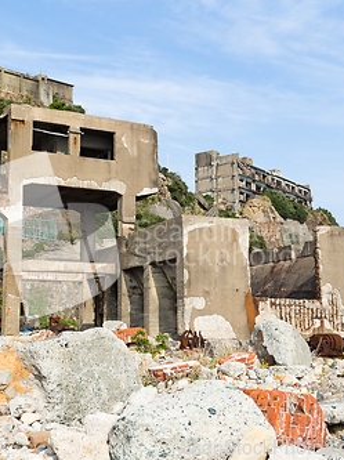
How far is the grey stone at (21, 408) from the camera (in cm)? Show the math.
Edges: (8, 406), (36, 406)
Physical size ≈ 30.5 cm
Apparent size = 36 − 8 = 28 px
Focal length ≈ 550 px
Distance from the camera = focal length × physical size / apparent size = 550 × 30.5 / 28 = 599.1 cm
